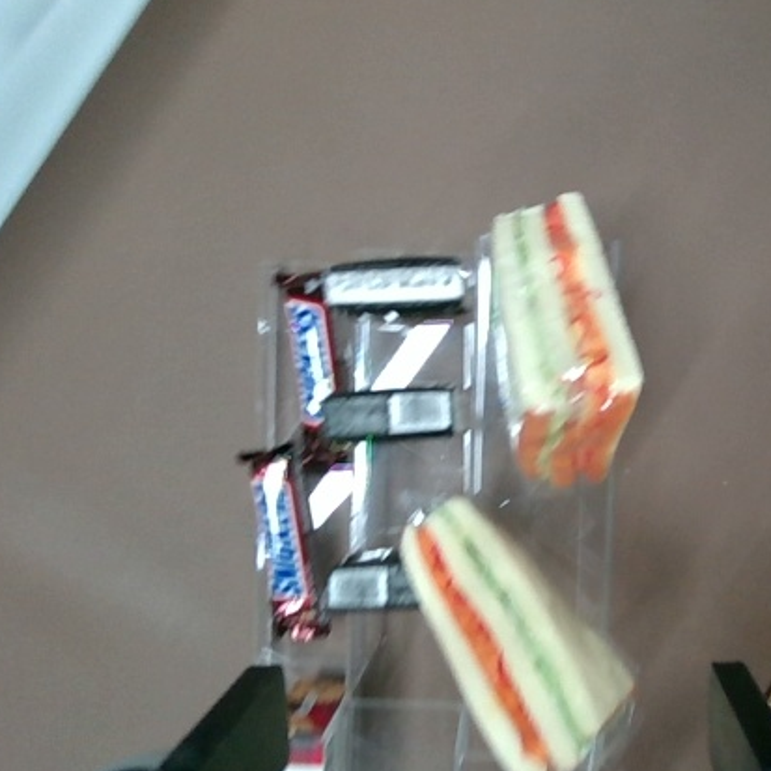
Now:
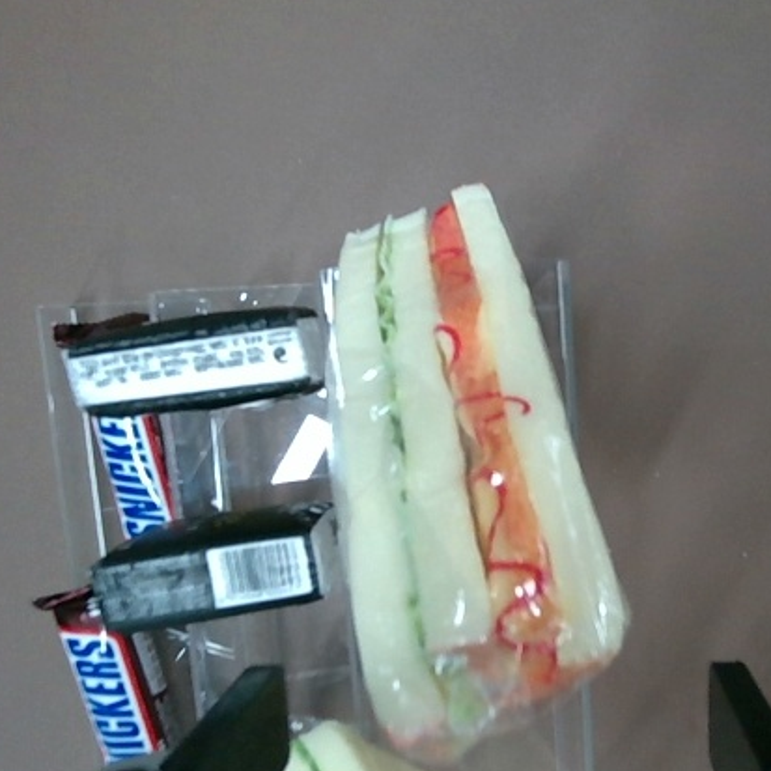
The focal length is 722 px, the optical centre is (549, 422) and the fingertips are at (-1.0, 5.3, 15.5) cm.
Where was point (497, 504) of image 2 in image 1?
[584, 330]
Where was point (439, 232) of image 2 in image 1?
[552, 215]
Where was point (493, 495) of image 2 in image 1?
[582, 327]
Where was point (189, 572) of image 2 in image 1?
[378, 408]
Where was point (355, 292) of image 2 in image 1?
[504, 242]
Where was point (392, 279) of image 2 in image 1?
[525, 236]
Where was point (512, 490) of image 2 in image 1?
[591, 325]
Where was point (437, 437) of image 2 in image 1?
[553, 303]
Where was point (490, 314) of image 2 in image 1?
[581, 253]
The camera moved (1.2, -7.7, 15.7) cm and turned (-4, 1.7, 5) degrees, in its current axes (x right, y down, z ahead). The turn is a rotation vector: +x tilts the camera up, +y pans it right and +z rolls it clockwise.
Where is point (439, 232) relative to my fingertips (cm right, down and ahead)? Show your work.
Same point in image 1: (552, 215)
Lens distortion: small
Corrected for the turn = (552, 215) rotated by (4, -1.7, -5) degrees = (510, 161)
Parallax in x = 510 - 439 = 71 px
Pixels from centre = 510 - 549 = -39 px
Depth = (focal length × move right - pixels from centre × move ahead) / parallax = (722 × 1.2 - (-39) × 15.7) / 71 = (866.4 - (-612.3)) / 71 = 1478.7 / 71 = 20.8 cm
Right of the camera = (x - centre x) × depth / focal length = (439 - 549) × 20.8 / 722 = -3.2 cm
Down from the camera = (y - centre y) × depth / focal length = (232 - 422) × 20.8 / 722 = -5.5 cm
Offset = (right, down, depth) - fingertips = (-3.2, -5.5, 20.8) - (-1.0, 5.3, 15.5) = (-2.2, -10.8, 5.3) cm
Between the fingers? no
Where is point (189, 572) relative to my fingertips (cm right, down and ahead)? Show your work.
Same point in image 1: (378, 408)
Lens distortion: small
Corrected for the turn = (378, 408) rotated by (4, -1.7, -5) degrees = (352, 373)
Parallax in y = 373 - 572 = -199 px
Pixels from centre = 373 - 422 = -49 px
Depth = (focal length × move down - pixels from centre × move ahead) / parallax = (722 × (-7.7) - (-49) × 15.7) / (-199) = (-5559.4 - (-769.3)) / (-199) = -4790.1 / (-199) = 24.1 cm
Right of the camera = (x - centre x) × depth / focal length = (189 - 549) × 24.1 / 722 = -12.0 cm
Down from the camera = (y - centre y) × depth / focal length = (572 - 422) × 24.1 / 722 = 5.0 cm
Offset = (right, down, depth) - fingertips = (-12.0, 5.0, 24.1) - (-1.0, 5.3, 15.5) = (-11.0, -0.3, 8.6) cm
Between the fingers? no
